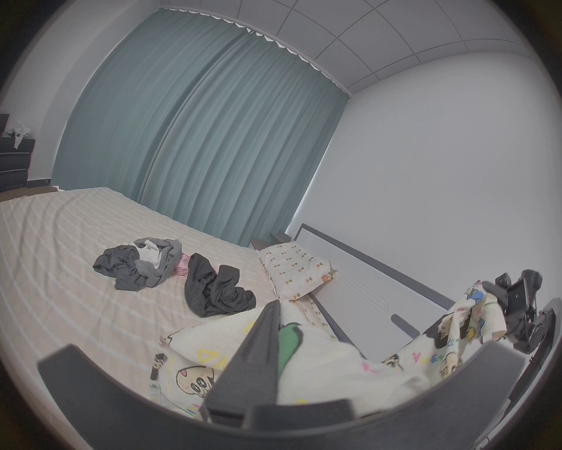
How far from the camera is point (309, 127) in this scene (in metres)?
1.664

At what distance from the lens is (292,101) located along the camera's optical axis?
151.3 centimetres

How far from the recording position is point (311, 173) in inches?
71.27

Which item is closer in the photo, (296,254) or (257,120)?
(296,254)

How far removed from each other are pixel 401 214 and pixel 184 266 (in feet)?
3.740

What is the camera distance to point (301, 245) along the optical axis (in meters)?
1.422

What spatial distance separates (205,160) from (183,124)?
464 mm

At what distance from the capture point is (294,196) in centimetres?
183.9

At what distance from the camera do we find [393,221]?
0.735 meters

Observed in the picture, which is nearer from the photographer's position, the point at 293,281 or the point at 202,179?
the point at 293,281

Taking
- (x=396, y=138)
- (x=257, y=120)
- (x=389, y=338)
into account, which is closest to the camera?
(x=389, y=338)

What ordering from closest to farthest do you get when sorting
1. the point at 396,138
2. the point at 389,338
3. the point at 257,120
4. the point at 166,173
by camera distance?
the point at 389,338 < the point at 396,138 < the point at 166,173 < the point at 257,120

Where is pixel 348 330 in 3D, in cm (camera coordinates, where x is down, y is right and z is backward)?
(56.5, 36.5, -67.1)

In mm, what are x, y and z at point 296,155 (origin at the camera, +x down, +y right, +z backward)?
(-825, 190, -1713)

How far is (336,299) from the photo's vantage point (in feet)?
2.742

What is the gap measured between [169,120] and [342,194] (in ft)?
5.991

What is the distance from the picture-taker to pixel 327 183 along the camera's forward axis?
1.489m

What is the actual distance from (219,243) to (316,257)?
2.593 feet

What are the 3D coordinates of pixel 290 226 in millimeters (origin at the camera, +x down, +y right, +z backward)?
(26, 119, -1852)

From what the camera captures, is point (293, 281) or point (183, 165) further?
point (183, 165)

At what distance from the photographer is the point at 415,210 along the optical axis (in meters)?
0.630

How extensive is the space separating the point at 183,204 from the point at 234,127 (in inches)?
38.12

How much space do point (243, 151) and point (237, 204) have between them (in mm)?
567
